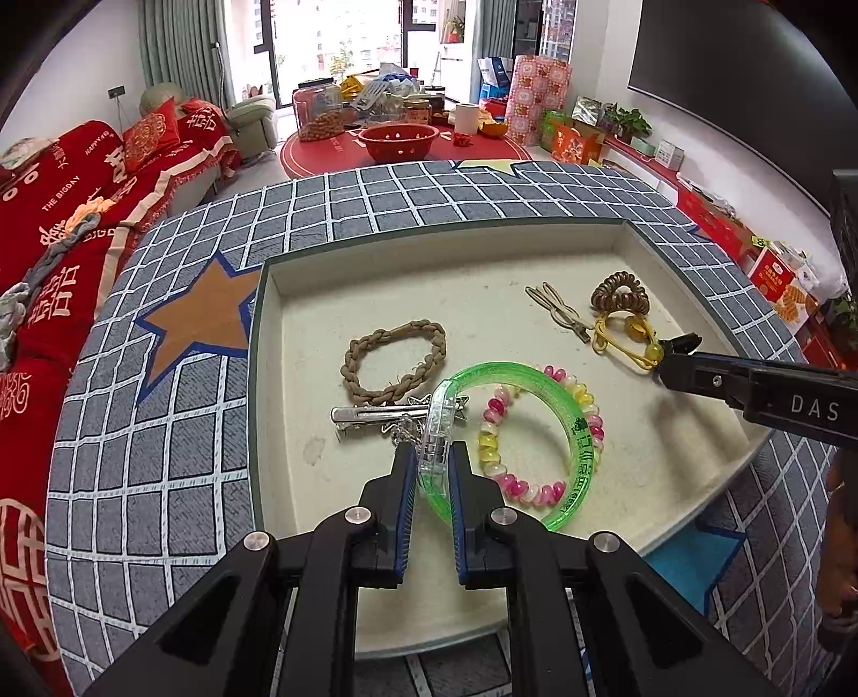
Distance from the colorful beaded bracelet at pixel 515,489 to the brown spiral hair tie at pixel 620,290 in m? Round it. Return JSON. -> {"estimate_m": 0.18}
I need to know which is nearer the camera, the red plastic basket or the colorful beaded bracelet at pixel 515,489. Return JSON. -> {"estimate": "colorful beaded bracelet"}
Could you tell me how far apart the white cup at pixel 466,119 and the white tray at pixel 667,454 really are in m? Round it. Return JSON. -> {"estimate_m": 1.02}
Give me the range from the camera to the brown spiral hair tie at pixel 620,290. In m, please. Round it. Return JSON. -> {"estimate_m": 0.22}
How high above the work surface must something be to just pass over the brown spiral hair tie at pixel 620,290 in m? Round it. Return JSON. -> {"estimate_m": 0.02}
